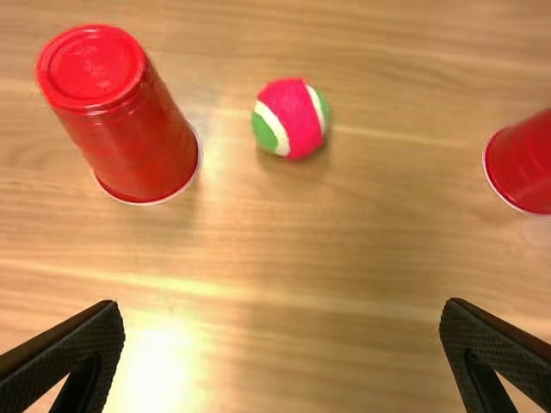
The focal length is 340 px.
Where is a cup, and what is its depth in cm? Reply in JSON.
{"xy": [100, 82], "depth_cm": 19.2}
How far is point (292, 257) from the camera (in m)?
0.28
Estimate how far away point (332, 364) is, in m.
0.26
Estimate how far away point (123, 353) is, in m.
0.25
